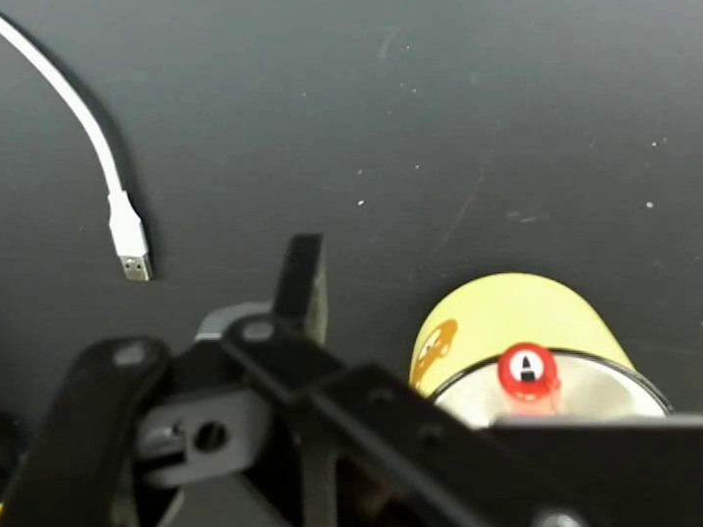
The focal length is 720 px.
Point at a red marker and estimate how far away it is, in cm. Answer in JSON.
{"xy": [526, 362], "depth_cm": 21.1}
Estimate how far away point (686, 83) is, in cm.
29.0
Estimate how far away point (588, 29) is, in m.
0.286
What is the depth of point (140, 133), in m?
0.304
